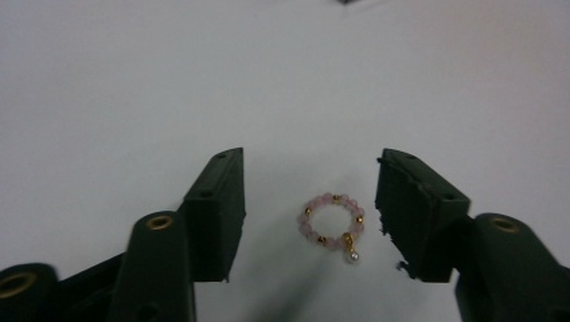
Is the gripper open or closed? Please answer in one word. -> Open
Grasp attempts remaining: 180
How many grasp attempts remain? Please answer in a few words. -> 180 grasp attempts
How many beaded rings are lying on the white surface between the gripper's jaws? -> There is one beaded ring.
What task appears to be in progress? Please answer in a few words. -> Picking up a beaded ring
Would the spot at pixel (x=491, y=228) be more than 30 mm from the camera in this shot? Return a boolean. -> true
Camera-wise, the spot at pixel (x=227, y=59) or the spot at pixel (x=334, y=250), which is closer? -> spot at pixel (x=334, y=250)
